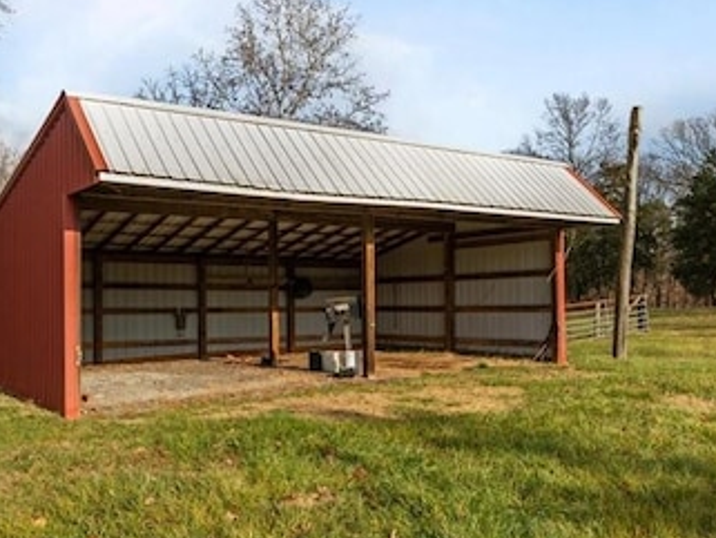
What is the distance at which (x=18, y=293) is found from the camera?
416 inches

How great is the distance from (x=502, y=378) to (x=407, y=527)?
713cm

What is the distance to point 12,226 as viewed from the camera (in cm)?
1097

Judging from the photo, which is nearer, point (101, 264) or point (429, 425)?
point (429, 425)

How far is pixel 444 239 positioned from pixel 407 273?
1695 millimetres

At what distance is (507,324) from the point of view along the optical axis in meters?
15.6

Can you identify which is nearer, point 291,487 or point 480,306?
point 291,487

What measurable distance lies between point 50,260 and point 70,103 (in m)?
2.06

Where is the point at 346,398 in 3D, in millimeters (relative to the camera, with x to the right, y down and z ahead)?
(-166, 1619, 9285)

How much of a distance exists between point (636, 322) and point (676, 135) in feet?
96.9

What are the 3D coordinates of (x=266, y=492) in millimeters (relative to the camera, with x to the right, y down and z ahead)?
(-648, 1553, 5107)

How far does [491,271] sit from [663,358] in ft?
11.9

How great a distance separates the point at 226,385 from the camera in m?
10.7

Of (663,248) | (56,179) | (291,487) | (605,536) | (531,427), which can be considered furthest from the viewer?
(663,248)

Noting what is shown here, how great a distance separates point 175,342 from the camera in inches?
644

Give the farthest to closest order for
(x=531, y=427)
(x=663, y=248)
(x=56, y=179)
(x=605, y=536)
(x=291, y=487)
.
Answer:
(x=663, y=248) > (x=56, y=179) > (x=531, y=427) > (x=291, y=487) > (x=605, y=536)

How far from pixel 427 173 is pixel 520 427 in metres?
6.17

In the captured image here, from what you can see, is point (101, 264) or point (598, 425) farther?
point (101, 264)

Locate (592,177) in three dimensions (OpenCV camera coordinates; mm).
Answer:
(11864, -4714, 39322)

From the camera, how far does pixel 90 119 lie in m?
8.73

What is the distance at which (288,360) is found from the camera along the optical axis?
1468 centimetres

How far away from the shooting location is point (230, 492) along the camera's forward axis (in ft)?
16.7

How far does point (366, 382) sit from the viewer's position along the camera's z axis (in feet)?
35.6
